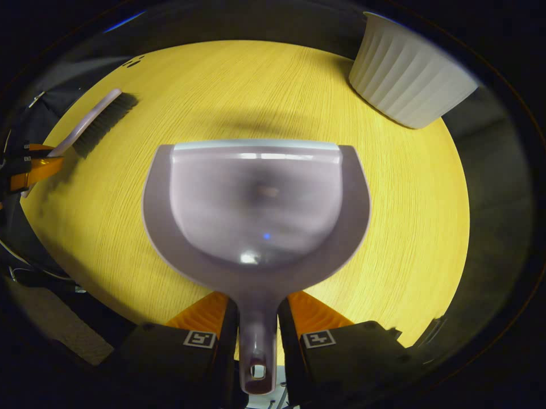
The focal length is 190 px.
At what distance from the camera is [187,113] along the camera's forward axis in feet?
0.660

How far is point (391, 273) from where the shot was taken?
177mm

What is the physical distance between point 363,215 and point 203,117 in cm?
22.8

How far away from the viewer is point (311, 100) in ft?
0.744

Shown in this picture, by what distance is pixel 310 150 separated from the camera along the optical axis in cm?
16.8

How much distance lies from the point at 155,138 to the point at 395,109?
360 mm

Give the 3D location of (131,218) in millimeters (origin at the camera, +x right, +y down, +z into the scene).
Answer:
(-162, 18, 163)

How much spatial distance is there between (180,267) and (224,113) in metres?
0.210

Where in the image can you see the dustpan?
(257, 210)

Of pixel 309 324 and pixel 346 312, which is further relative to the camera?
pixel 346 312

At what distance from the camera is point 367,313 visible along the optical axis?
16.3 cm

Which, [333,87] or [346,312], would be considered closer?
[346,312]

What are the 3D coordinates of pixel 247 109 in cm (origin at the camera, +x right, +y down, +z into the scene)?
(-3.1, -14.3, 21.0)

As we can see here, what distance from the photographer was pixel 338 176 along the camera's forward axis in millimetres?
173

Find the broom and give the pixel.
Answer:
[91,121]

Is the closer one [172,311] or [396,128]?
[172,311]

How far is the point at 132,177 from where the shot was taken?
0.569 feet

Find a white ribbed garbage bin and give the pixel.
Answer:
[408, 76]

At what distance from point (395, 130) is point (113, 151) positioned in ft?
1.467

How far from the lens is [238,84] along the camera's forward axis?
0.223m
